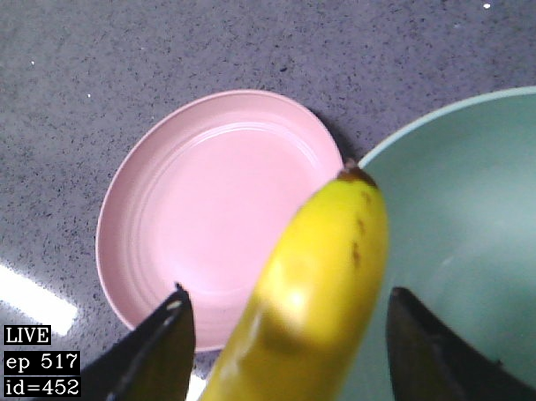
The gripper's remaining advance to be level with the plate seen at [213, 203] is 9 inches.
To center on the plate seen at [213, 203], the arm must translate left.
